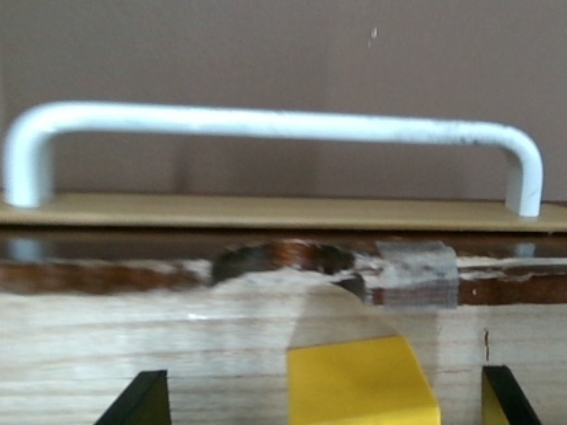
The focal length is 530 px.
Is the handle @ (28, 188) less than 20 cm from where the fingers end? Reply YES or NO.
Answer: YES.
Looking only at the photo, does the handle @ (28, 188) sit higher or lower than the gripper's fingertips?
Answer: Higher.
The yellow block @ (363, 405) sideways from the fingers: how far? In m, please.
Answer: 0.011 m right.
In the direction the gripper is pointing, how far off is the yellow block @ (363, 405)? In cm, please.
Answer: 0.9 cm.
